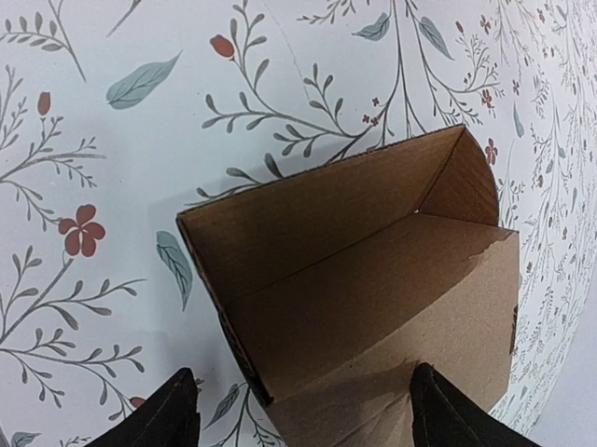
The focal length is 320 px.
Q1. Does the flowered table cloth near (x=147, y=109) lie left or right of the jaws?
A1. left

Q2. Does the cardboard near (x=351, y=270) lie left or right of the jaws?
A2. right

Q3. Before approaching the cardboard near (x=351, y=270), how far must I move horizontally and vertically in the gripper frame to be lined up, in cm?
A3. 1.8 cm to the right / 2.2 cm up

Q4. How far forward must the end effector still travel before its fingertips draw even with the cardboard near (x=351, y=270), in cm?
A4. 3.5 cm

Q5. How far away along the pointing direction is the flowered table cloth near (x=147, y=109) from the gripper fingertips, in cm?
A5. 4.5 cm

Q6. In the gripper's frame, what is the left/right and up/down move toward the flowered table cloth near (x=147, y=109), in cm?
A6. 5.5 cm to the left / 8.2 cm up

